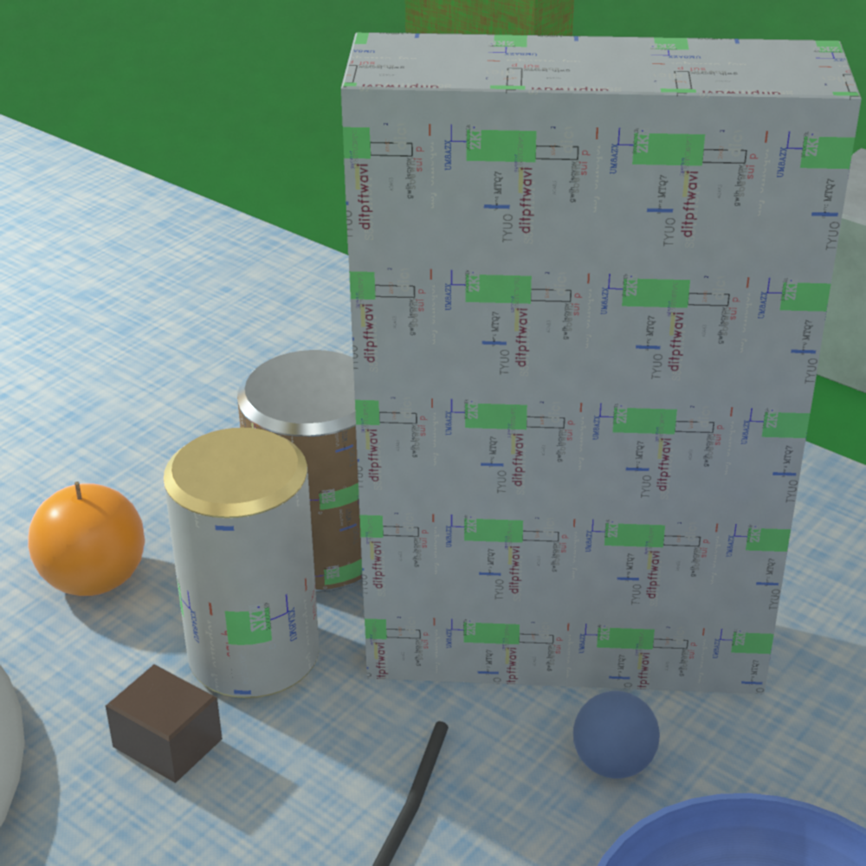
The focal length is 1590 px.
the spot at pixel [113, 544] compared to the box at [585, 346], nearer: The box at [585, 346]
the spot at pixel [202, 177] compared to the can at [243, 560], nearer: The can at [243, 560]
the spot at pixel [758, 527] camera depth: 71.9 cm
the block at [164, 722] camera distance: 72.7 cm
